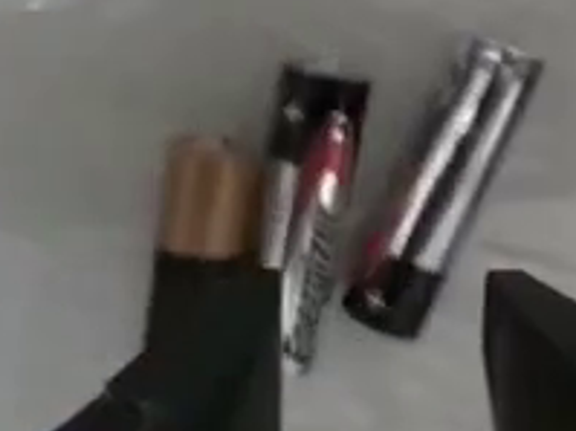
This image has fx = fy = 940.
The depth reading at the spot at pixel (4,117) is 15.3cm.
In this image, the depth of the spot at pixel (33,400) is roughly 16.9cm.
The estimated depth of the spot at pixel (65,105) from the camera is 15.3cm.
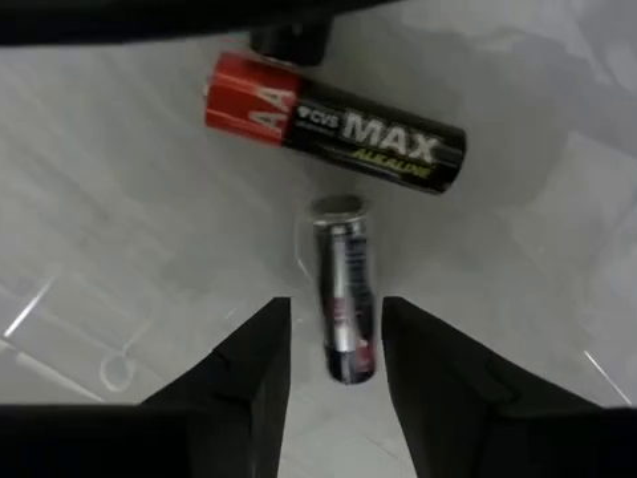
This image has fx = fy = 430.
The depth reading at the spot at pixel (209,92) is 7.4cm.
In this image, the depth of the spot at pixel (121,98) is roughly 8.3cm.
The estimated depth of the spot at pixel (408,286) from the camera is 10.5cm.
